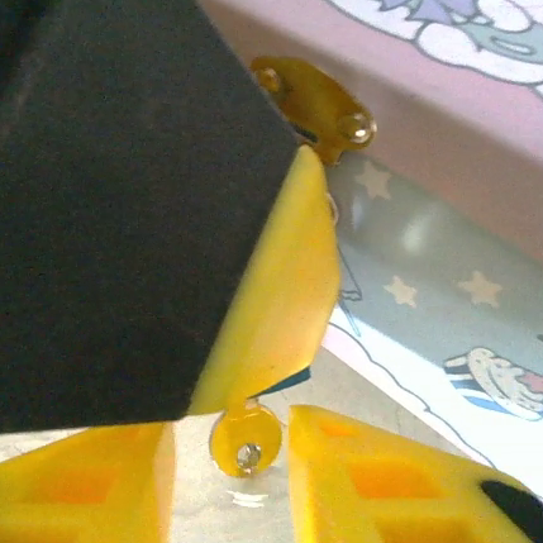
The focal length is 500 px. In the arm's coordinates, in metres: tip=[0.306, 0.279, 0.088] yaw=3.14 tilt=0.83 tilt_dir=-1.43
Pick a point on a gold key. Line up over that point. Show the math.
Gold key: at (243, 447)
Where the gripper would land: (229, 432)
Gap right in the image ≈ 0.003 m
Gap up in the image ≈ -0.002 m
Image right, in the arm's axes = (cos(yaw), sin(yaw)) = (cos(3.14), sin(3.14)) = (-1.000, 0.002)
Image up, in the arm's axes = (-sin(yaw), cos(yaw)) = (-0.002, -1.000)
Move = gap right × image right + gap up × image up = 0.003 × (-1.000, 0.002) + (-0.002) × (-0.002, -1.000) = (-0.003, 0.002) m
Target = tip + move = (0.306, 0.279) + (-0.003, 0.002) = (0.303, 0.281) m
Length of the move = √((-0.003)² + 0.002²) = 0.004 m
Lined up to begin with (within 0.02 m)? 0.004 < 0.02, so yes
